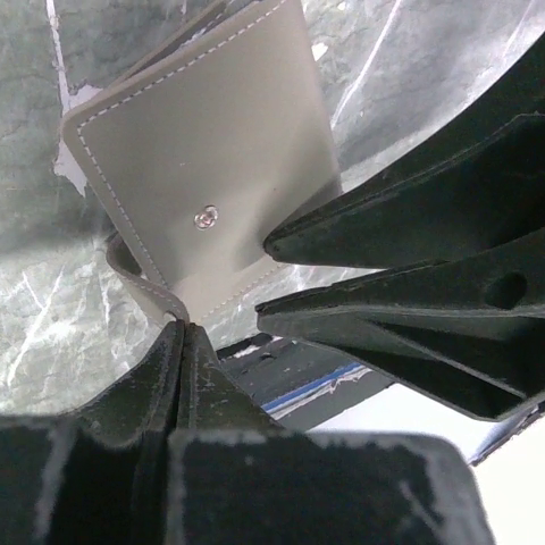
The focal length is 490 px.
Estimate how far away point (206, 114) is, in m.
0.130
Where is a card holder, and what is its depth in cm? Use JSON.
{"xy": [200, 141], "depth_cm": 13.3}
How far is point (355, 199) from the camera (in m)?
0.154
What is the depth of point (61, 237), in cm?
15.7
